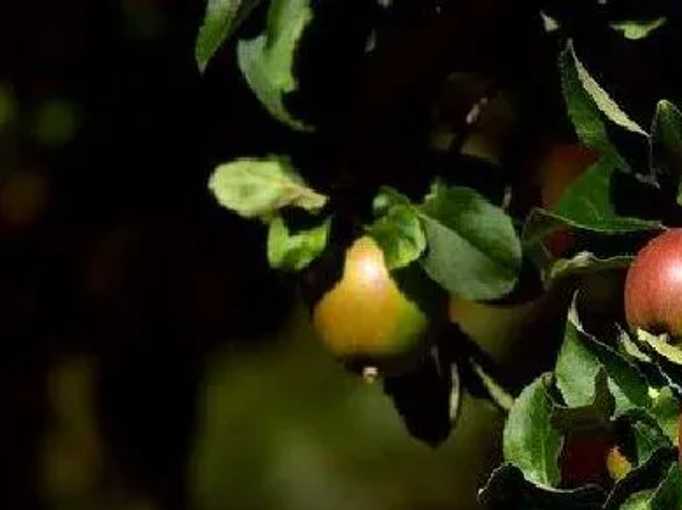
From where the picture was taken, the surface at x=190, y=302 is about 1.85 metres away.
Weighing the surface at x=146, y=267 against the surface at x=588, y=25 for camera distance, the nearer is the surface at x=588, y=25.
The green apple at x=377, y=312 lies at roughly 1.47 metres from the camera.
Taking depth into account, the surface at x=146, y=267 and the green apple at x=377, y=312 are 0.43 metres apart.
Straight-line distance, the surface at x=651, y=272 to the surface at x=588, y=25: 0.22 metres.
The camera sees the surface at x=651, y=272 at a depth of 1.26 metres.
